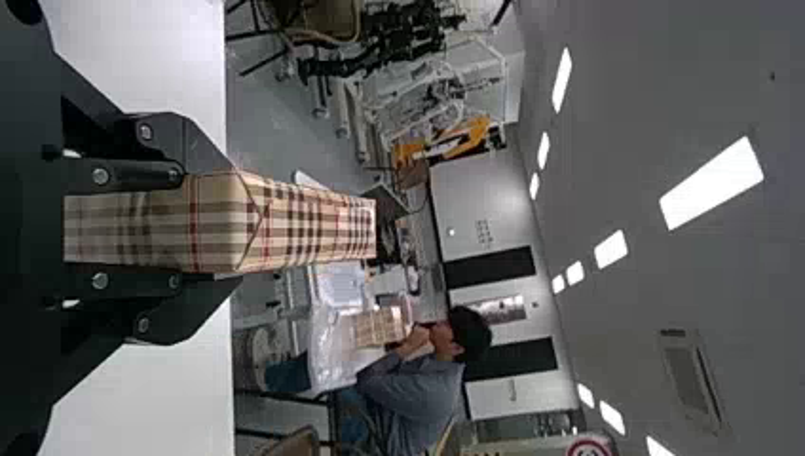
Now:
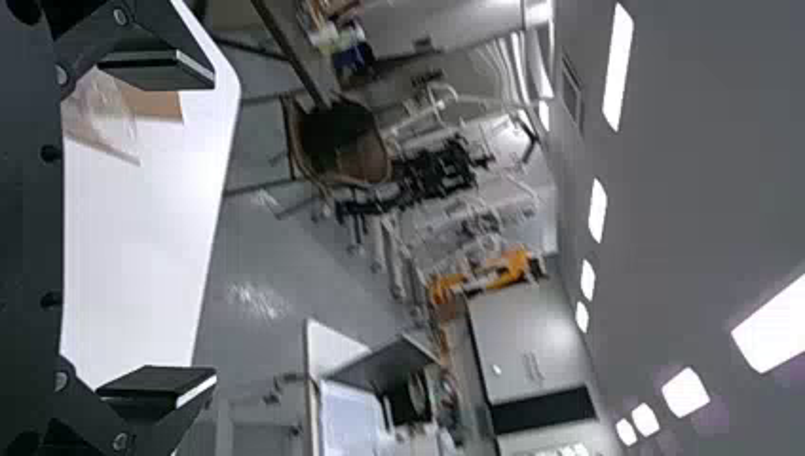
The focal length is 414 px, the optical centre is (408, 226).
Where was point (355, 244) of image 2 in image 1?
[320, 107]
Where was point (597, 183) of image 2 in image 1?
[566, 52]
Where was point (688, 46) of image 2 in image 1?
out of view
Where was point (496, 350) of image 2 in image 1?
[452, 214]
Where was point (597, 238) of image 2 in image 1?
[557, 108]
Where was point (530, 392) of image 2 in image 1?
[480, 252]
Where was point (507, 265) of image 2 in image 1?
[469, 133]
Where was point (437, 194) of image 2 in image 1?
[405, 56]
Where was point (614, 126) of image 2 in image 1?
out of view
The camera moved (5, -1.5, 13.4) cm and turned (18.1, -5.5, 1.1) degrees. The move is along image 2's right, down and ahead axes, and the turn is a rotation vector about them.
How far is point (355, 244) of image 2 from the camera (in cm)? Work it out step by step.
Match in image 1: (320, 107)
Lens distortion: small
Without the rotation = (320, 107) rotated by (-18.1, 5.5, -1.1) degrees = (363, 243)
Disparity in x = 363 - 355 = 8 px, too small to triangulate
Depth by eye ≈ 356.3 cm
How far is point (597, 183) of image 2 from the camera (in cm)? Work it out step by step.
Match in image 1: (566, 52)
Lens distortion: small
Without the rotation = (566, 52) rotated by (-18.1, 5.5, -1.1) degrees = (597, 185)
Disparity in y = 185 - 183 = 2 px, too small to triangulate
Depth by eye ≈ 531.1 cm
